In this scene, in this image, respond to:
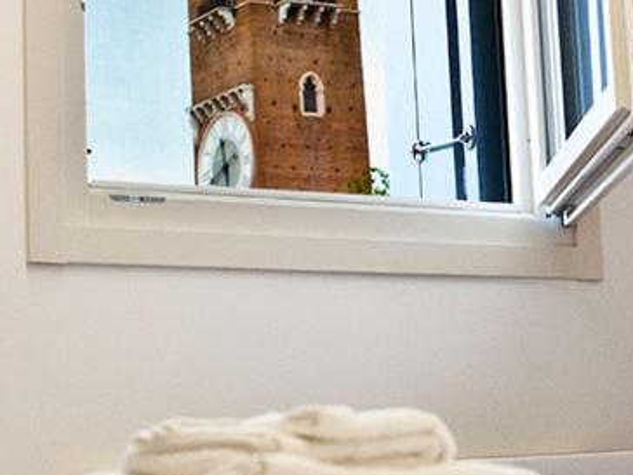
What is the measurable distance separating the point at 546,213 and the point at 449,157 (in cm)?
33

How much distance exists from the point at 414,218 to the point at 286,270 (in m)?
0.36

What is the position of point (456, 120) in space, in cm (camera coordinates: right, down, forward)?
(32, -27, 398)

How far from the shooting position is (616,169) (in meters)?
3.48

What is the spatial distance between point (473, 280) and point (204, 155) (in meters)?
0.66

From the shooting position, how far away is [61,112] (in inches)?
120

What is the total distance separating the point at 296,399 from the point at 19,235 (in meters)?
0.63

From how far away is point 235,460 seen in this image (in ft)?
4.79

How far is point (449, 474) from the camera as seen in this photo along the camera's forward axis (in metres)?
1.49

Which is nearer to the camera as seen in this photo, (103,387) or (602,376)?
(103,387)

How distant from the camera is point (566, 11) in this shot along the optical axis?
3636 millimetres

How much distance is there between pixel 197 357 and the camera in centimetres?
316

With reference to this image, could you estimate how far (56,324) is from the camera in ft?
9.81

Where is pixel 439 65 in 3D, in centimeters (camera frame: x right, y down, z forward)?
(28, -40, 404)

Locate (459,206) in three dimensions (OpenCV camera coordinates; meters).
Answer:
(0.30, -0.07, 3.66)

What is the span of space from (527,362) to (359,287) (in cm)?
48

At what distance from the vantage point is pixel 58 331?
2990mm

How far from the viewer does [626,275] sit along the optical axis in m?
3.90

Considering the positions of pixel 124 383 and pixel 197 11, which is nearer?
pixel 124 383

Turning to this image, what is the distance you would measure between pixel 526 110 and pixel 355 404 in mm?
890

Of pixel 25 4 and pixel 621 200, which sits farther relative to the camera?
pixel 621 200
